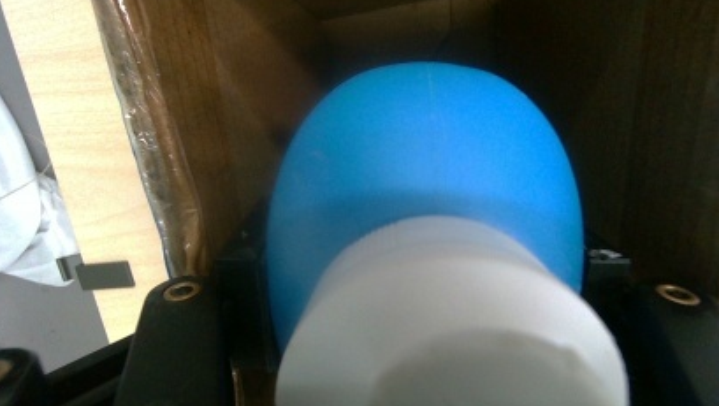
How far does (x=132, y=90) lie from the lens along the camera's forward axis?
0.064 metres

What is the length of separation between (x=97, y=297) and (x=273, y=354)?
0.282 m

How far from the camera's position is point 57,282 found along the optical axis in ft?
3.485

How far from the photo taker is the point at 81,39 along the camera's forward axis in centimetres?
24.7

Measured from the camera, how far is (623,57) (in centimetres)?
9.0

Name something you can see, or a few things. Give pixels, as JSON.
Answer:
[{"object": "box", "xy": [210, 127]}]

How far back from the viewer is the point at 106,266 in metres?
0.290

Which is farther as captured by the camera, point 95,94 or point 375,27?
point 95,94

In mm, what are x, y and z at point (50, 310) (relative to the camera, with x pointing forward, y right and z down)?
(1112, -901, 313)

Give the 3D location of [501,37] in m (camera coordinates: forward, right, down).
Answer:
(0.180, 0.068, -0.078)

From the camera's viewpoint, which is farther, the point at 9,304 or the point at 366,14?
the point at 9,304

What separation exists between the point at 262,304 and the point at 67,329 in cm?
137.6

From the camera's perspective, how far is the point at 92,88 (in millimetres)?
254

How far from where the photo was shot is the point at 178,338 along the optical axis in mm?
70

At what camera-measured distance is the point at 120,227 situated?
280mm

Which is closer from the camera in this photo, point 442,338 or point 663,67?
point 442,338

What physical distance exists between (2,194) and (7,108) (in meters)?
0.217
